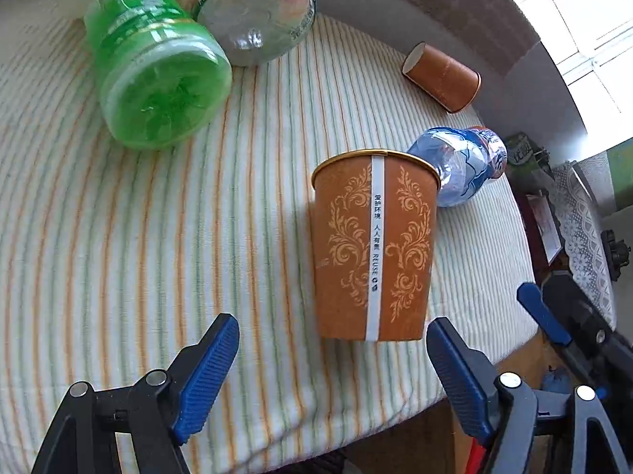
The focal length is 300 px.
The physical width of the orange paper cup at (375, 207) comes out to 5.7 cm.
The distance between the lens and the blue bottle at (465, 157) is 18.4 cm.
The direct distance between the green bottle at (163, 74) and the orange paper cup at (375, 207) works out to 10.5 cm.
